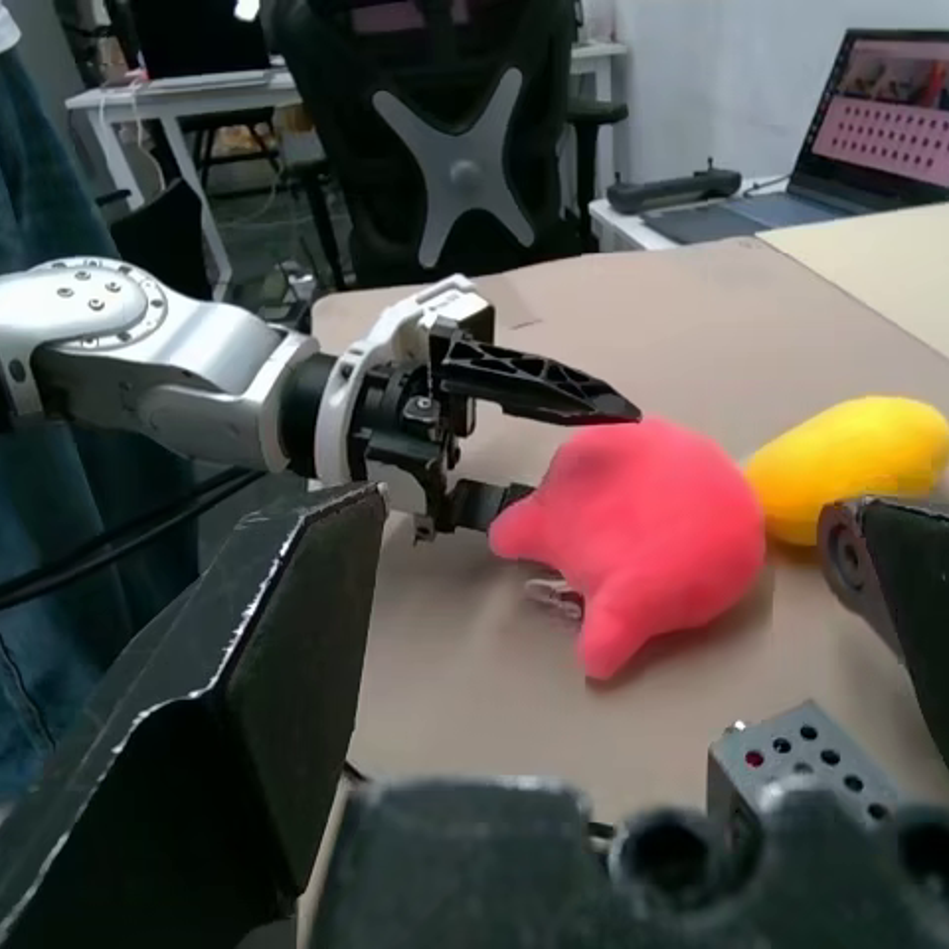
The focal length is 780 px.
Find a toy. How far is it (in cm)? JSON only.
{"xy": [645, 515], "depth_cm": 29.4}
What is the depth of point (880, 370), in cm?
48.8
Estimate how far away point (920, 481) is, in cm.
32.2
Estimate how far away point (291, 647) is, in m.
0.067
